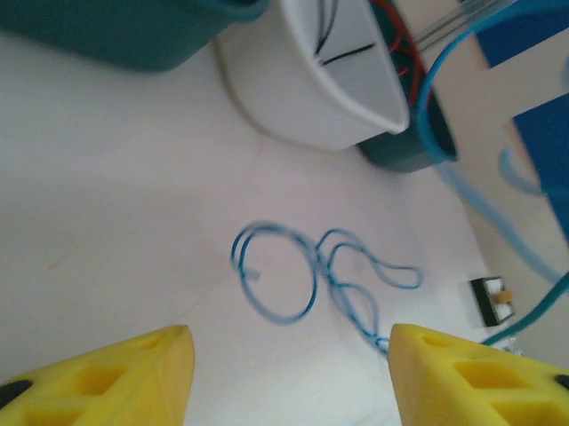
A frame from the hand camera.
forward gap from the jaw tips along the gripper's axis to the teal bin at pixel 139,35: 3.5 inches
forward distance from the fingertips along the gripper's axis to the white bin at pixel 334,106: 5.7 inches
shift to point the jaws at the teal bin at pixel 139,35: left: 2.4 inches, then up: 3.0 inches
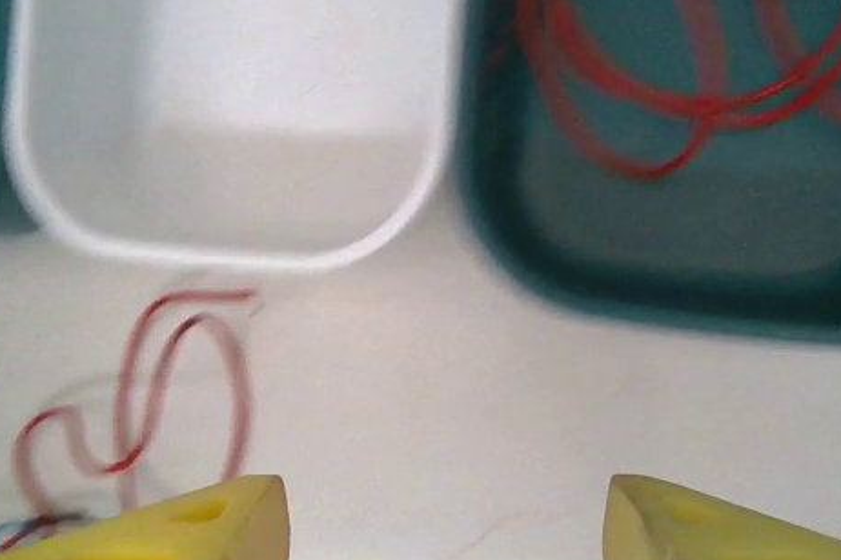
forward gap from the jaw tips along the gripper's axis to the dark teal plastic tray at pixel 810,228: 6.5 inches
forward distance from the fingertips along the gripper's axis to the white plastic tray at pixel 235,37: 9.7 inches
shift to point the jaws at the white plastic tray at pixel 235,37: left: 3.6 inches, then up: 0.7 inches
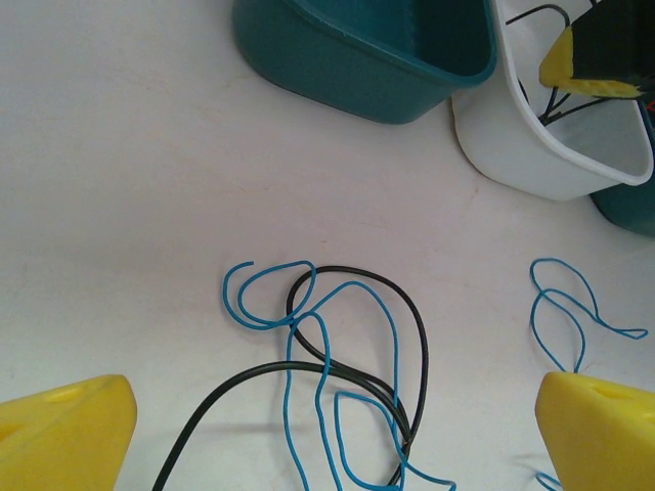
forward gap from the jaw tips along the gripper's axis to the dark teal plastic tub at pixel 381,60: 6.2 inches
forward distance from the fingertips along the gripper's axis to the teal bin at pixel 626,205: 10.3 inches
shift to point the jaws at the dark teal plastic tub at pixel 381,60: right: 1.0 inches, then up: 2.7 inches
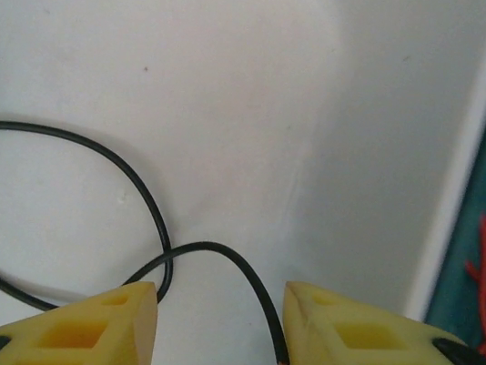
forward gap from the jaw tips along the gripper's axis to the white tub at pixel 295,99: 2.9 inches
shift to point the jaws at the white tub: right: 1.2 inches, then up: 1.3 inches
